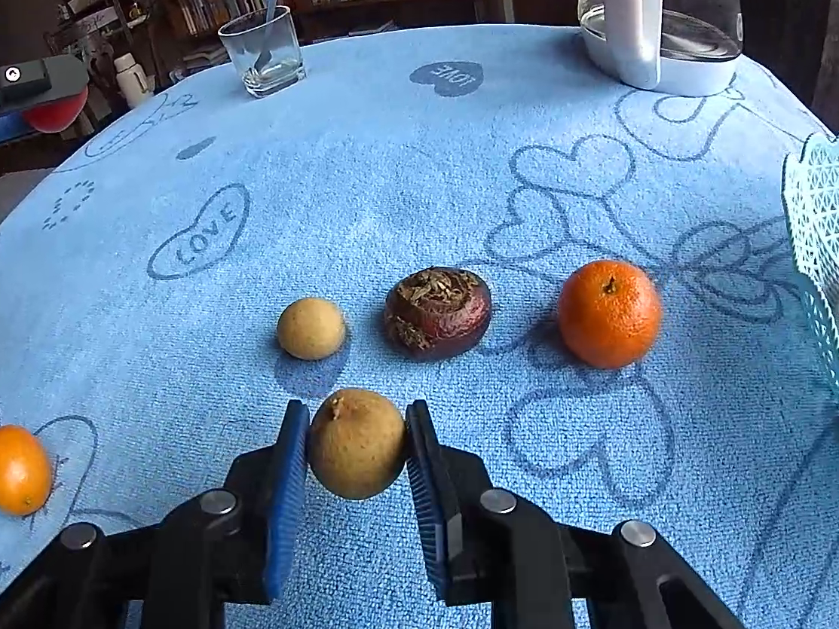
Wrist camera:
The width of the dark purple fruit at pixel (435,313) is 41 mm.
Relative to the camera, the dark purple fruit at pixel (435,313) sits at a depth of 162 mm.
